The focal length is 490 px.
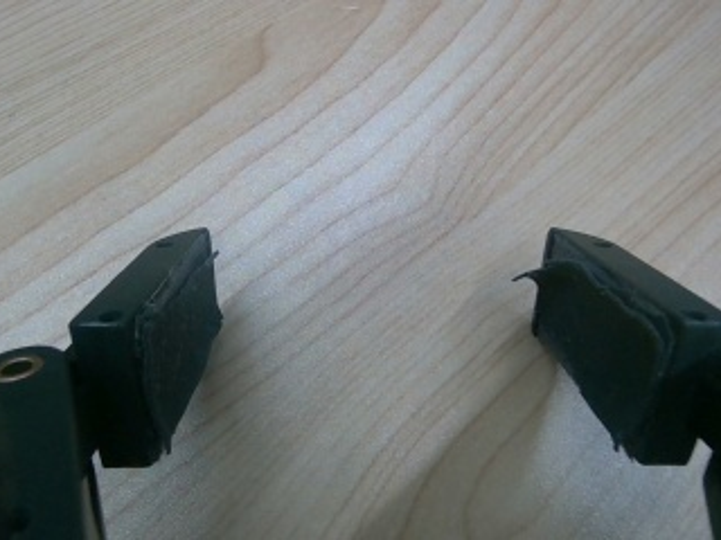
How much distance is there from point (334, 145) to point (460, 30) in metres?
0.059

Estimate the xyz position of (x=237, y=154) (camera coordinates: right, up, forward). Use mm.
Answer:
(-32, 30, 125)

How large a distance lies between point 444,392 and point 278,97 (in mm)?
90

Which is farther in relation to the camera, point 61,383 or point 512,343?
point 512,343

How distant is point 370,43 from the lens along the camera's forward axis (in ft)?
0.475

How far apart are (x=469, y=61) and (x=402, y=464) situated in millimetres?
112

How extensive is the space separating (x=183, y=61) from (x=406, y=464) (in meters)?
0.123

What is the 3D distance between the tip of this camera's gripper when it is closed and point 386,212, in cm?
1.7

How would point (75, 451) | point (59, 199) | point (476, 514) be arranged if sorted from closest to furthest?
point (75, 451)
point (476, 514)
point (59, 199)

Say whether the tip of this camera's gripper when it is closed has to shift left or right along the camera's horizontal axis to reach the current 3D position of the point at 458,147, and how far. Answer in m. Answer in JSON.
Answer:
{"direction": "right", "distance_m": 0.020}

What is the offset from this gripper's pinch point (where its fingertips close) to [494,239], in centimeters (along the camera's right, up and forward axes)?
(2.6, 0.9, 0.4)

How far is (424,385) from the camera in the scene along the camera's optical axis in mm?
100

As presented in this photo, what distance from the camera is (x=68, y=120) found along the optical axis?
0.128 meters

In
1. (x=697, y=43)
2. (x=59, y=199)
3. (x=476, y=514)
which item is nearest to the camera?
(x=476, y=514)

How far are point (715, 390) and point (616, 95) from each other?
0.337 feet

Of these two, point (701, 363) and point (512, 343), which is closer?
point (701, 363)

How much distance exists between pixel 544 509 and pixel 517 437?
13 mm

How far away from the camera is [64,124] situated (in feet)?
0.417

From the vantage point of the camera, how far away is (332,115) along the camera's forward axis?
0.132 m

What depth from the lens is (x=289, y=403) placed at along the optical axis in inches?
3.83

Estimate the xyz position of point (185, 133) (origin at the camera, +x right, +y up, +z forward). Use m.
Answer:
(-0.046, 0.036, 0.127)

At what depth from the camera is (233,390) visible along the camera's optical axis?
0.098 m

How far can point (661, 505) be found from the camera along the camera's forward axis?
91 mm

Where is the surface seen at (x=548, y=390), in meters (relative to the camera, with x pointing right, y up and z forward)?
(0.038, -0.024, 0.100)

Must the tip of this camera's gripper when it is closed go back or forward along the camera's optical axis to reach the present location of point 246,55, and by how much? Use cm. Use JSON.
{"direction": "forward", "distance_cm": 2.9}

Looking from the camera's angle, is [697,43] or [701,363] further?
[697,43]

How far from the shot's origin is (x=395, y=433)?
0.312 feet
